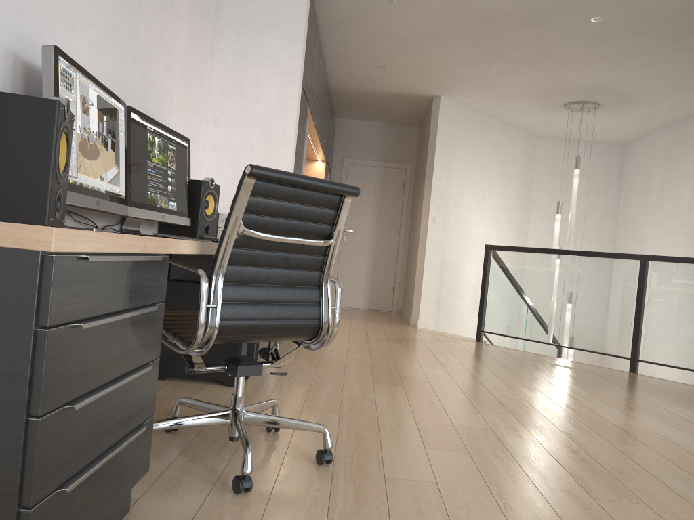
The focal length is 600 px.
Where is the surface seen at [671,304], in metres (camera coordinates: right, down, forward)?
(2.64, 0.36, 4.90)

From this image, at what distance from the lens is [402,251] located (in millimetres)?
8565

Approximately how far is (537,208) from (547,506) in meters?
7.05

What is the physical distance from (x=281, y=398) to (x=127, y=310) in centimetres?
176

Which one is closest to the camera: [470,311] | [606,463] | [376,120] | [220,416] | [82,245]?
[82,245]

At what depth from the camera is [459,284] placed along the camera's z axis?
294 inches

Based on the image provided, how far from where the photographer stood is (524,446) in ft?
8.54

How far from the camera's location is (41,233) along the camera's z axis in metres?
1.00

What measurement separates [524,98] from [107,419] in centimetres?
636

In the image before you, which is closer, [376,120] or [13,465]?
[13,465]

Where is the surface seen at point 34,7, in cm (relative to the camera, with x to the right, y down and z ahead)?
(-100, -81, 192)

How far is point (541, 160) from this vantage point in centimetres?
853

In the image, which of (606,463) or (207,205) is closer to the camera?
(606,463)

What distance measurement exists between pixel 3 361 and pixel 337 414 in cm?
197

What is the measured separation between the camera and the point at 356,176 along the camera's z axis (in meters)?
8.58

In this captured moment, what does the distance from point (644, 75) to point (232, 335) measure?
5242 millimetres

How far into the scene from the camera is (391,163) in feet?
28.1

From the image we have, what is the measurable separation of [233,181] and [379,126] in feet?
16.1

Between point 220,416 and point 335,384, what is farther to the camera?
point 335,384

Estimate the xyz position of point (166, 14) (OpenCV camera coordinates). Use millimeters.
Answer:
(-929, -1263, 3090)

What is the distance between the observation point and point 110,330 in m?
1.27

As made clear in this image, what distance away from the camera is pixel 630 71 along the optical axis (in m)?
5.55

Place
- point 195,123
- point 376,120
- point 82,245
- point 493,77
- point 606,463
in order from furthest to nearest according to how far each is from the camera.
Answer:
point 376,120 → point 493,77 → point 195,123 → point 606,463 → point 82,245
